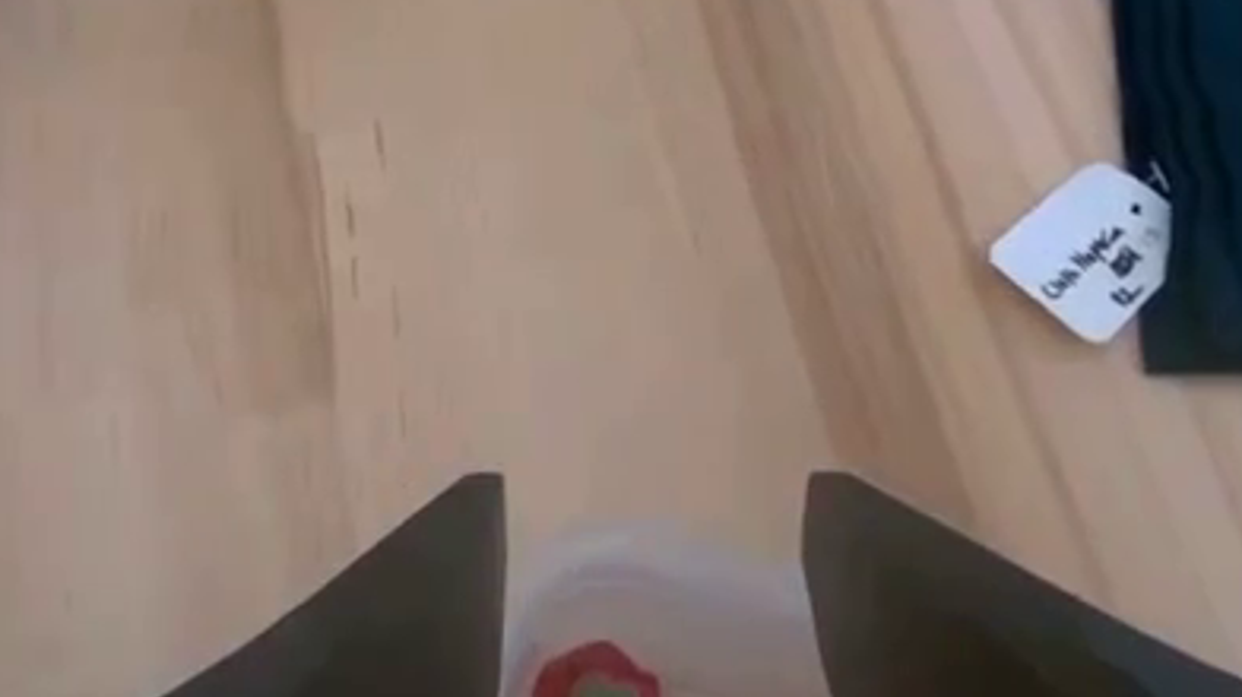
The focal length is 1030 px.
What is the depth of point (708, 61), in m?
0.278
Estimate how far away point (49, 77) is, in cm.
26.9
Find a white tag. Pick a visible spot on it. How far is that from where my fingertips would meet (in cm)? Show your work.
Where the fingertips would meet: pixel (671, 505), depth ≈ 10.9 cm
White tag: pixel (1081, 248), depth ≈ 25.7 cm
Ahead = object depth - fingertip depth = 25.7 - 10.9 = 14.8 cm
Right of the fingertips ≈ 11.8 cm
Down from the fingertips ≈ -3.9 cm
Total distance = sqrt(ahead^2 + right^2 + down^2) = sqrt(14.8^2 + 11.8^2 + (-3.9)^2) = 19.3 cm
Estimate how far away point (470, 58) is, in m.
0.275
